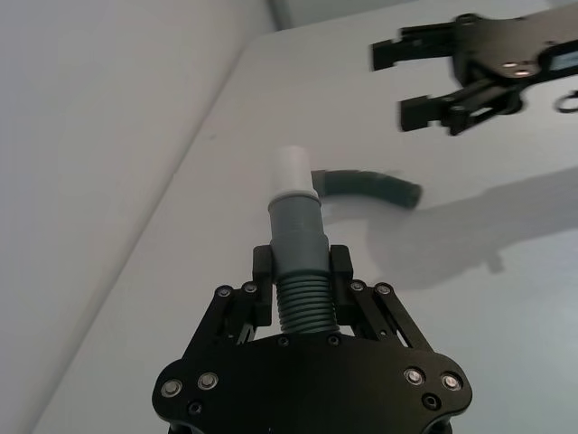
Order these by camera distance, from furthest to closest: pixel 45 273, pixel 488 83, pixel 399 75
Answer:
pixel 399 75, pixel 45 273, pixel 488 83

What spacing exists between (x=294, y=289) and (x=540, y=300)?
0.24 meters

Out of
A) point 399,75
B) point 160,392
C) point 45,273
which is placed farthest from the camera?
point 399,75

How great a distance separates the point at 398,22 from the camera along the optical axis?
2.048 ft

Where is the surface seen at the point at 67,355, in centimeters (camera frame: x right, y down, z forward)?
(-20.6, 12.8, 32.8)

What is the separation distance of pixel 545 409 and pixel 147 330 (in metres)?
0.31

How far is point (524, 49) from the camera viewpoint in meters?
0.21

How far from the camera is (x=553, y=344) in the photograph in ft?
0.83

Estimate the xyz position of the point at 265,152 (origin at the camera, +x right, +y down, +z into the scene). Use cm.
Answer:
(-3.1, -9.1, 48.9)

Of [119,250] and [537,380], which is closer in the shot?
[537,380]

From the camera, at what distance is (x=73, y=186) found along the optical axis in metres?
0.34

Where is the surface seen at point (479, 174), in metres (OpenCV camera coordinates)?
(0.199, -0.046, 0.368)

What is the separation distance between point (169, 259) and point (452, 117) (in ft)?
0.98

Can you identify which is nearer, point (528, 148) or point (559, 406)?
point (559, 406)

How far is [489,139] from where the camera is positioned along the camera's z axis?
15.47 inches

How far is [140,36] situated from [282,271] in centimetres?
40.2

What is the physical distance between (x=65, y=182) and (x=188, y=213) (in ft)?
0.44

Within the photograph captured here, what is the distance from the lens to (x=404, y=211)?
370 millimetres

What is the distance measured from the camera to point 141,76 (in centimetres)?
42.8

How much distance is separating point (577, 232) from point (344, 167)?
23.1 centimetres

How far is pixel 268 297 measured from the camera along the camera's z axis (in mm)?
146

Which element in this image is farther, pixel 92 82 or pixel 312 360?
pixel 92 82

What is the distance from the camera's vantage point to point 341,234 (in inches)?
14.32
